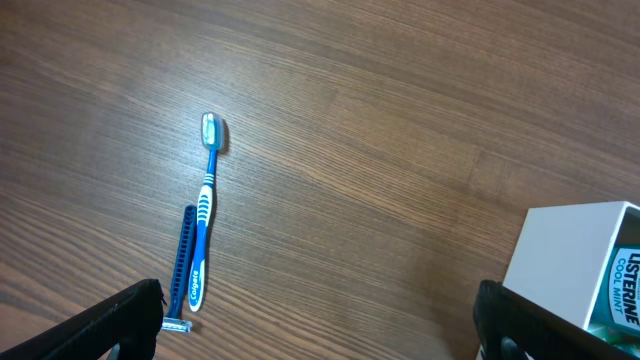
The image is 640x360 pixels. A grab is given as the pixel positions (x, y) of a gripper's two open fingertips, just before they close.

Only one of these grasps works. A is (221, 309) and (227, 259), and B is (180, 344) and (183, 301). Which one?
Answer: B

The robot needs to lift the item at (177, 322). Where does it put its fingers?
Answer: [[183, 339], [186, 306]]

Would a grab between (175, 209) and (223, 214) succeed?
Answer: Yes

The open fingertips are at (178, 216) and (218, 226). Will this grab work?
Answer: Yes

